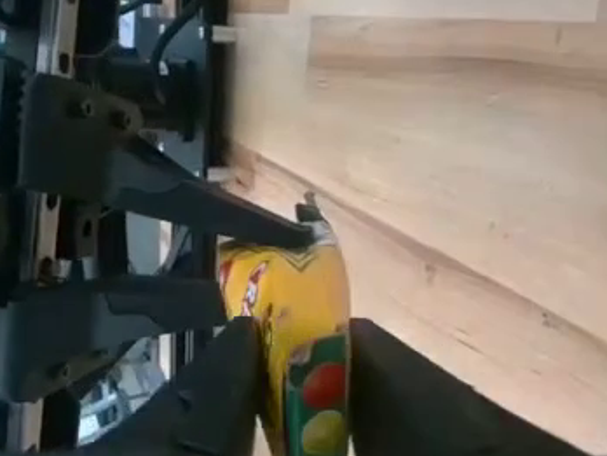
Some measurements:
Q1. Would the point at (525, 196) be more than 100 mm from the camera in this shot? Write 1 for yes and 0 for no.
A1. 1

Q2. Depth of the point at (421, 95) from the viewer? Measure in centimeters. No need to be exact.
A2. 25 cm from the camera.

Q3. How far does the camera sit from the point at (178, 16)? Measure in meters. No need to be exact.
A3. The depth is 0.43 m.

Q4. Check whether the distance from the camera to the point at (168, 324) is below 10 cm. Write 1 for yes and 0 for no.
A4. 0

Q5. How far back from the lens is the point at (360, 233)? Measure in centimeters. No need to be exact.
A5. Roughly 29 cm from the viewpoint.

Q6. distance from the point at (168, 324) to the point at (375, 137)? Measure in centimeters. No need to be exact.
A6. They're about 16 cm apart.

